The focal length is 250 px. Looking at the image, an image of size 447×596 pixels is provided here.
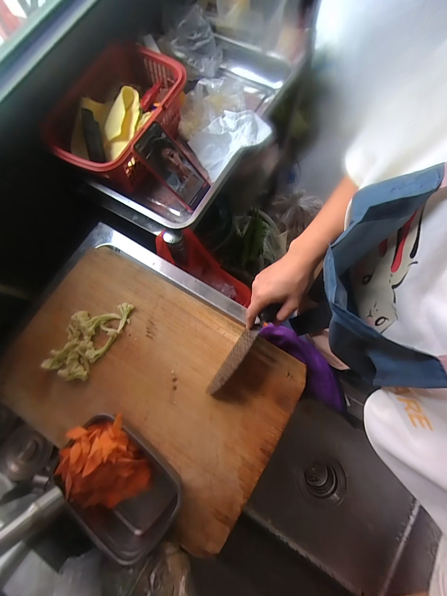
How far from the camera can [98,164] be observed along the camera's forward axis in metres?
0.43

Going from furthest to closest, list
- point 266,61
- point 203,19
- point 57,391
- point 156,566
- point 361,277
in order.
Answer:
point 266,61 → point 203,19 → point 57,391 → point 156,566 → point 361,277

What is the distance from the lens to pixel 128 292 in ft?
1.55

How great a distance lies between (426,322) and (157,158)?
46.7cm

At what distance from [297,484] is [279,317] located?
46.4cm

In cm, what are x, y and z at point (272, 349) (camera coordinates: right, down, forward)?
(8.6, 9.0, 43.9)

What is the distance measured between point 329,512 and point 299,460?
0.389ft

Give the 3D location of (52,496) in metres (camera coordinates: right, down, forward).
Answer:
(-0.142, 0.165, 0.210)

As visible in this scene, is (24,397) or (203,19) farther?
(203,19)

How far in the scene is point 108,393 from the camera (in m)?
0.43

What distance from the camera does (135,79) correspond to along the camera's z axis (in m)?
0.55

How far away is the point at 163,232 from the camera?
52.3cm

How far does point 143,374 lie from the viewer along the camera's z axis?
0.44 m

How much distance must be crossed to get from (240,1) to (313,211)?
2.232 feet

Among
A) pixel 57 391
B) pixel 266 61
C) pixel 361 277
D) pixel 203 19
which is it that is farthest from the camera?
pixel 266 61

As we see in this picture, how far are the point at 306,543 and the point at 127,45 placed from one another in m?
1.08

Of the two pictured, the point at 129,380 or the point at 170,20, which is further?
the point at 170,20

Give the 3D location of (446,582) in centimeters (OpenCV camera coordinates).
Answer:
(18.4, 23.4, 20.8)

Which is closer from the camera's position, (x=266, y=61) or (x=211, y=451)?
(x=211, y=451)

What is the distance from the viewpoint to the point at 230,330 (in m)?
0.45

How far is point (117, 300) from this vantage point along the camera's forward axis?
46.9 centimetres

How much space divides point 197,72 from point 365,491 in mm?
1017

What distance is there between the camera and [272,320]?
1.261 ft
